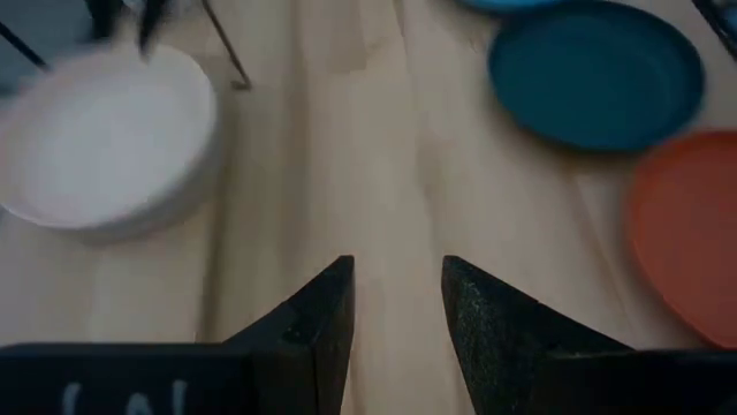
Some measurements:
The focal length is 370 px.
Compared with the fingertips, the peach-orange plate seen at (682, 208) sits off to the side by 10.1 in right.
Only counting the approach direction, the peach-orange plate seen at (682, 208) is forward of the fingertip plane by 8.0 in.
